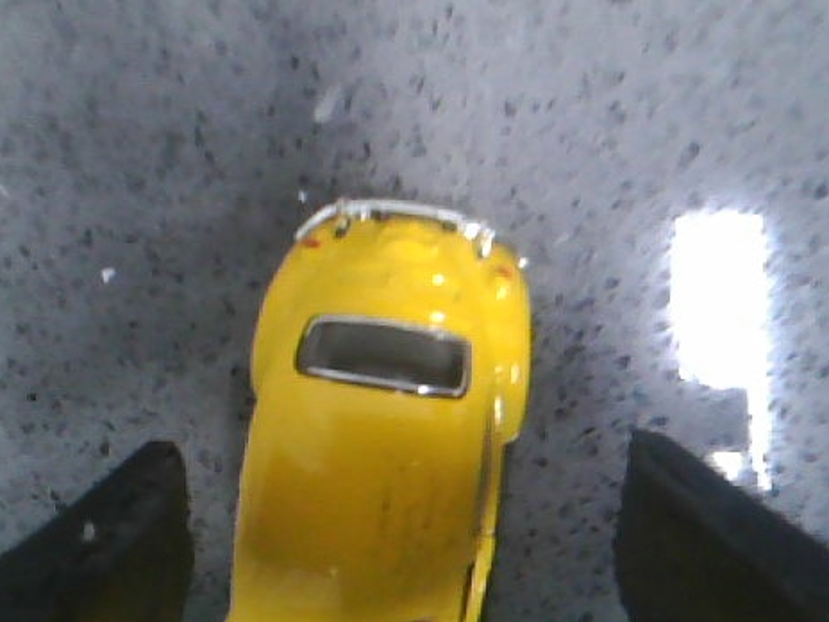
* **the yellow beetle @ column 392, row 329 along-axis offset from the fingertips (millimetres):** 20
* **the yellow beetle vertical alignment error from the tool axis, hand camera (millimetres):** 22 up
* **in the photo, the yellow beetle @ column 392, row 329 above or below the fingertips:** above
